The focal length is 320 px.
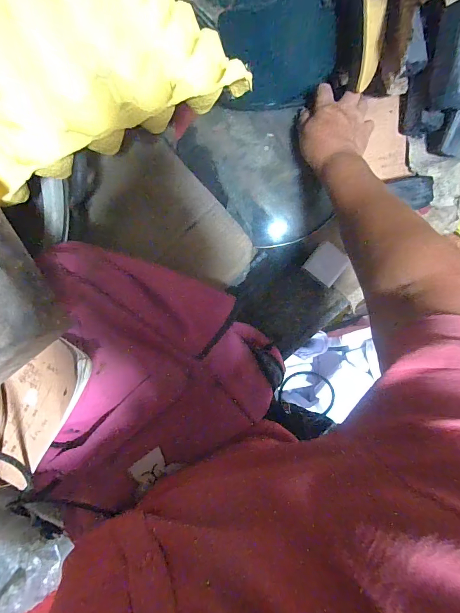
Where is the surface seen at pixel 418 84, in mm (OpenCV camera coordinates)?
(246, -289, 429)

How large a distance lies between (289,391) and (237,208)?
25.93 inches

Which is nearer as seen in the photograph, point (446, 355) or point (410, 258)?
point (446, 355)

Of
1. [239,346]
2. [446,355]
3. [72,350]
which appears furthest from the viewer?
[239,346]

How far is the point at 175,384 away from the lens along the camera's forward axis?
377 millimetres

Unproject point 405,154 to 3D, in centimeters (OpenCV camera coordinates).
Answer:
(25.5, -21.8, 47.2)

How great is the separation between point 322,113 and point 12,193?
1.161ft

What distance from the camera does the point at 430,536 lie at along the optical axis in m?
0.141

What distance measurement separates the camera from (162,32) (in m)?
0.323

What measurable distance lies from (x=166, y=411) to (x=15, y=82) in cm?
36.6

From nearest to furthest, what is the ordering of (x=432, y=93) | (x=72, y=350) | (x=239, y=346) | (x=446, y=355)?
(x=446, y=355)
(x=72, y=350)
(x=239, y=346)
(x=432, y=93)

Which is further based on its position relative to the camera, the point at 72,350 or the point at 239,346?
the point at 239,346

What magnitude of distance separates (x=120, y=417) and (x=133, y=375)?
0.070 metres

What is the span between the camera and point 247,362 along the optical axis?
15.16 inches

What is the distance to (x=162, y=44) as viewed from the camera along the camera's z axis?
1.046 feet

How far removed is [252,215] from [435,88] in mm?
275

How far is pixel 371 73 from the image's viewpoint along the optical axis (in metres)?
0.394

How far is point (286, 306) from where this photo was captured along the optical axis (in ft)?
1.609

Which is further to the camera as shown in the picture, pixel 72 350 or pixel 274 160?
pixel 274 160

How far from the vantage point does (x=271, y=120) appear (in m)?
0.468

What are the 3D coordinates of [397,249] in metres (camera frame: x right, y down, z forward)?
(0.148, -0.049, 0.282)

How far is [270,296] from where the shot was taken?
48.9cm

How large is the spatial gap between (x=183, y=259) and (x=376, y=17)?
32.5cm
